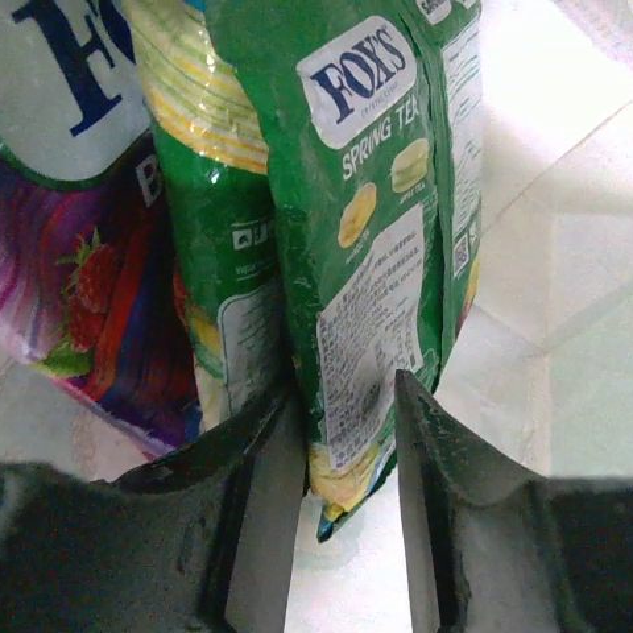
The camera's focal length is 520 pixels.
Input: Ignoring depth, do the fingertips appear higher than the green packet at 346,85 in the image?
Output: no
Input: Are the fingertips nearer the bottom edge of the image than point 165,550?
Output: no
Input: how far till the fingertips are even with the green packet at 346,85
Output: 20 mm
